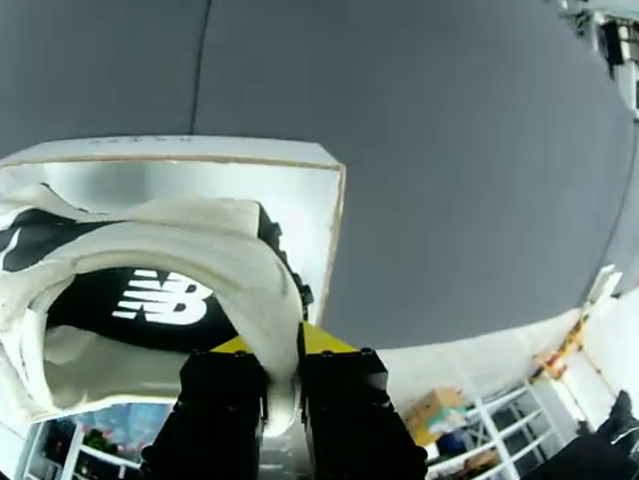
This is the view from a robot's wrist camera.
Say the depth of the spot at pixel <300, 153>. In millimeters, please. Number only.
205
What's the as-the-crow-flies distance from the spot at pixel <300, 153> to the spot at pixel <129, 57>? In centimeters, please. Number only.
23
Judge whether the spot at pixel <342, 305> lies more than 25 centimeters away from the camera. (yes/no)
yes
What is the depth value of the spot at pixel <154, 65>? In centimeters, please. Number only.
22
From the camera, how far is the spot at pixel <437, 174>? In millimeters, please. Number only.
337
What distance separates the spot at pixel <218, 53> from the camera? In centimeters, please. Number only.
23
